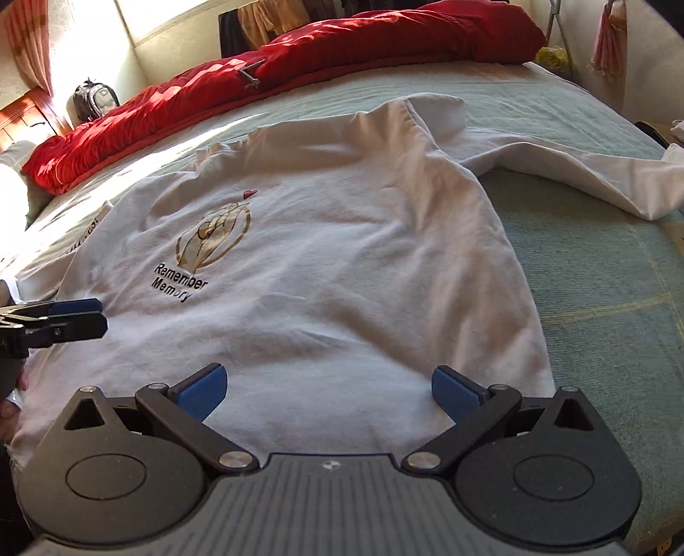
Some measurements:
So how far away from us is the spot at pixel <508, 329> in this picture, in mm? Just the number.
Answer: 144
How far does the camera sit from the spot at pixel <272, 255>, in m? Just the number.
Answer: 0.228
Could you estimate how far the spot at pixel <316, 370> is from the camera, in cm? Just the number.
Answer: 16.2
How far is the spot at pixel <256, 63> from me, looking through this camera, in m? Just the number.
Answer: 0.646
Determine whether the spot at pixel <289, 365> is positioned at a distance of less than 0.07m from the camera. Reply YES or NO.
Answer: NO
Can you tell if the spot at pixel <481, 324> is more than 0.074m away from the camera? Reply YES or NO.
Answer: YES
